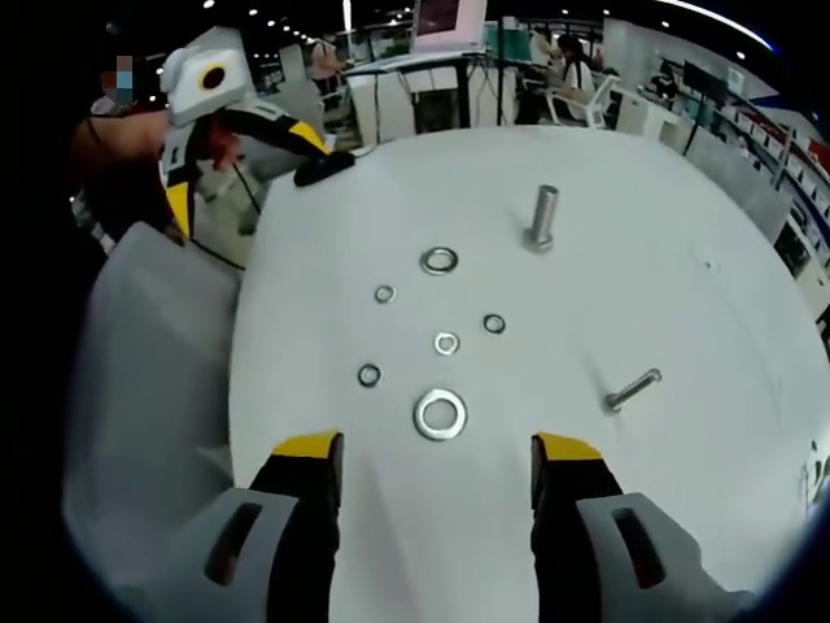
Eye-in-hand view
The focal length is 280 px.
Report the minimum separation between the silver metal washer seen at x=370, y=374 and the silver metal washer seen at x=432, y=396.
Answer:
3 cm
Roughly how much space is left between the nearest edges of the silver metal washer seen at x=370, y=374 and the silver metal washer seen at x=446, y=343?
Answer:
4 cm
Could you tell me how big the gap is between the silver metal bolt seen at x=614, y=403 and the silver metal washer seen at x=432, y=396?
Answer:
11 cm
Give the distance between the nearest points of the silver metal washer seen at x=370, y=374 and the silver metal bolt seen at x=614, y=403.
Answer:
17 cm
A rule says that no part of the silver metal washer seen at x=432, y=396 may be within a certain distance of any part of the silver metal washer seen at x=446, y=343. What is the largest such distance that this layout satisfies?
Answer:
3 cm
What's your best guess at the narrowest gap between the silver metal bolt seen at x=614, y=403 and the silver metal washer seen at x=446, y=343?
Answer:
12 cm
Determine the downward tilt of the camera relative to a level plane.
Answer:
54°
